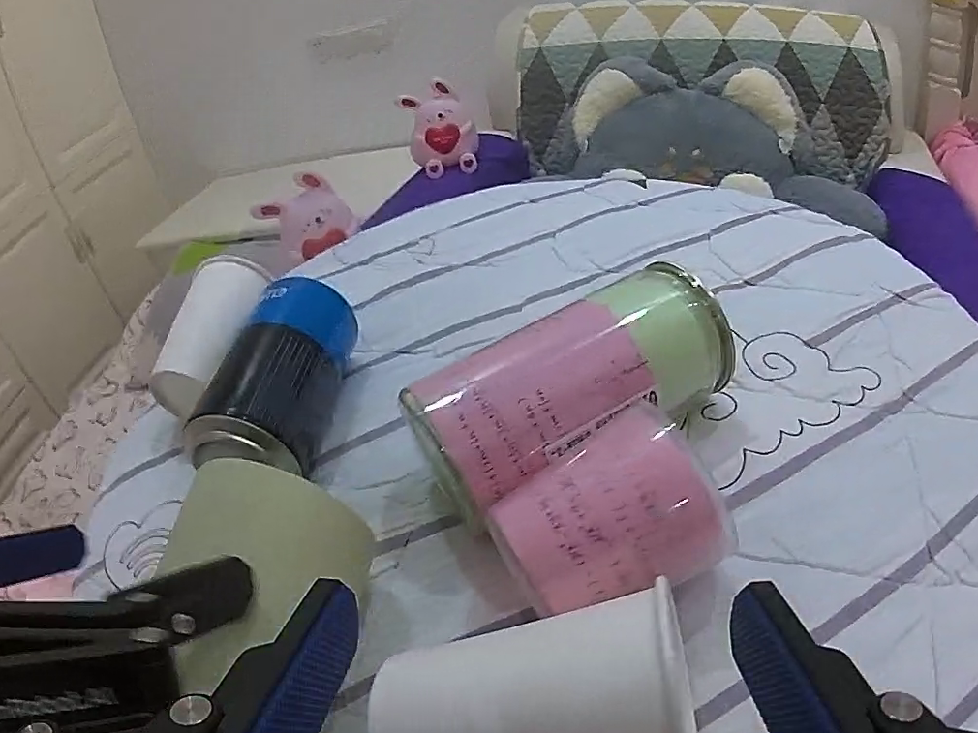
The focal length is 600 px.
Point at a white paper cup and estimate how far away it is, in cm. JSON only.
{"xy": [565, 717], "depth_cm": 13.0}
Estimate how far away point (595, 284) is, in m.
0.363
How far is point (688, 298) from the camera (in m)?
0.239
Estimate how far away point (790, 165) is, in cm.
79.3
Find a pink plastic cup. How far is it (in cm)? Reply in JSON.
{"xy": [629, 512], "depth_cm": 18.2}
